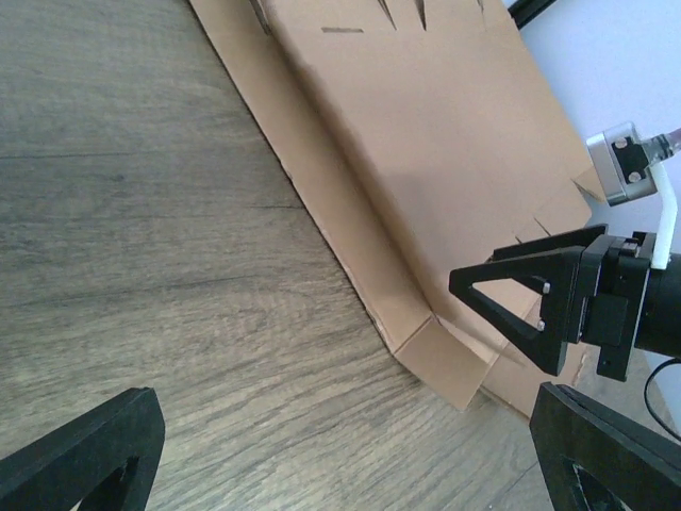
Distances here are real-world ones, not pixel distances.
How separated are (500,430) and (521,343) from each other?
0.457ft

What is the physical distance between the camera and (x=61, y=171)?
0.662ft

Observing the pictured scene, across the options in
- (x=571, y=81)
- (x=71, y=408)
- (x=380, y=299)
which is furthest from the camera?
(x=571, y=81)

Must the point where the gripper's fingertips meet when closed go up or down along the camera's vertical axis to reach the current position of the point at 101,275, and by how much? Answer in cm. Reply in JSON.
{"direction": "up", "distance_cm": 2.7}

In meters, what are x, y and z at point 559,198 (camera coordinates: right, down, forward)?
(0.290, -0.082, 0.561)

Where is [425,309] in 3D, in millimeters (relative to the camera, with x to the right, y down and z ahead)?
(62, 39, 324)

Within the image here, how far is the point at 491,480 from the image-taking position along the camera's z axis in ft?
1.008

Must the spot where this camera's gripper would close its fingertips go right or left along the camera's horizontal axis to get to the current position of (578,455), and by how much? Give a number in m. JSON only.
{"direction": "right", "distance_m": 0.042}

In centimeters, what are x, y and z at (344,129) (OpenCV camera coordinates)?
(-0.1, -10.5, 33.6)

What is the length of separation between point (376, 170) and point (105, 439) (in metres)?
0.298

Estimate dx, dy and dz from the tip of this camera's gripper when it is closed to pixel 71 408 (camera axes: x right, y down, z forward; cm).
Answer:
(-11.5, 2.8, 7.8)

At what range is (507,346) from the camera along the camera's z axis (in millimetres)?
360

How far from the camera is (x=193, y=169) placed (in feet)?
0.808

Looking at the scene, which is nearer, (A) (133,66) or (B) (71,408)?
(B) (71,408)

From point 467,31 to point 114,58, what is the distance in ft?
1.542

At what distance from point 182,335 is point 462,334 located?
218mm

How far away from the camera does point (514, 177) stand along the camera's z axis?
498 mm

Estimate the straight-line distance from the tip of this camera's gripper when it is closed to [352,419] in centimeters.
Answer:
17.1

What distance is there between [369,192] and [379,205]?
0.53 inches

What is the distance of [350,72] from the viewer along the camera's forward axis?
370mm

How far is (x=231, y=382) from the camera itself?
217 mm

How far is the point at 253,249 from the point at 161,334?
0.074 m

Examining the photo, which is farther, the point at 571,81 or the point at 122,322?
the point at 571,81

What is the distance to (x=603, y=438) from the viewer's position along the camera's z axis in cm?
6.9

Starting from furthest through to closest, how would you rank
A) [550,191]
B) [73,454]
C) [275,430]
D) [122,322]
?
[550,191] > [275,430] > [122,322] > [73,454]

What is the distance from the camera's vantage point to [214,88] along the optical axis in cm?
27.7
